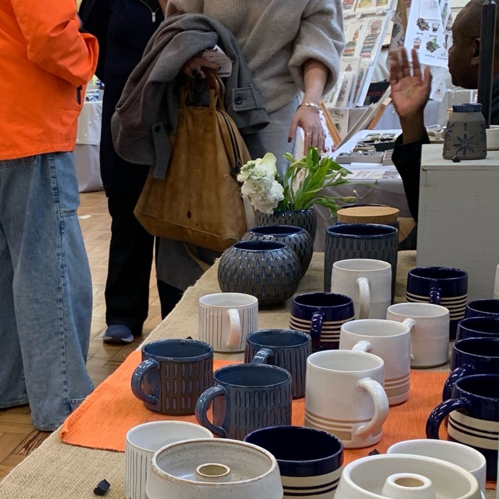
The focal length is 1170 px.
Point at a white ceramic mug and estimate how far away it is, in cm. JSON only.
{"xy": [346, 396], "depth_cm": 140.9}
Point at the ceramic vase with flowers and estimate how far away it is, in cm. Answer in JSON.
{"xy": [292, 189], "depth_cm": 235.9}
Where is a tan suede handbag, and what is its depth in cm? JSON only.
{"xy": [199, 178], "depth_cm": 280.1}
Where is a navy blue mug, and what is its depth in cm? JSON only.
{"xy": [246, 399], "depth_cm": 139.3}
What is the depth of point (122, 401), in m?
1.61
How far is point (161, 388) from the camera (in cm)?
154.6
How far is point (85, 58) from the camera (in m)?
2.59
